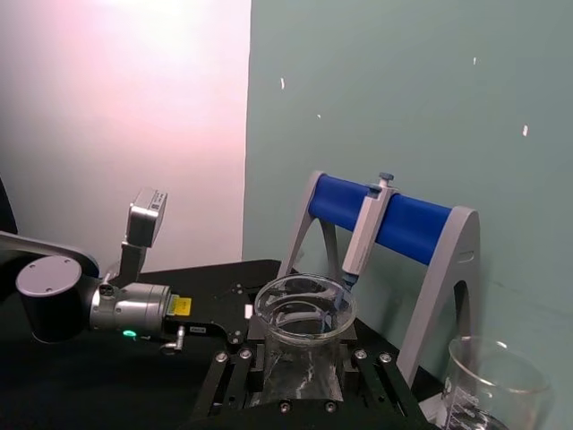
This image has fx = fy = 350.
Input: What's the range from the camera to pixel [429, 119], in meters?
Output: 0.508 m
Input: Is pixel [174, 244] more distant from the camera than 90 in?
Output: no
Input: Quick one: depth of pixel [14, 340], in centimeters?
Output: 52.7 cm
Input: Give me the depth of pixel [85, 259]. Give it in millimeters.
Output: 412 mm
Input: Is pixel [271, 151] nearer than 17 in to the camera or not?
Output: no
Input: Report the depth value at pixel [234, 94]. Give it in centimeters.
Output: 105.6 cm
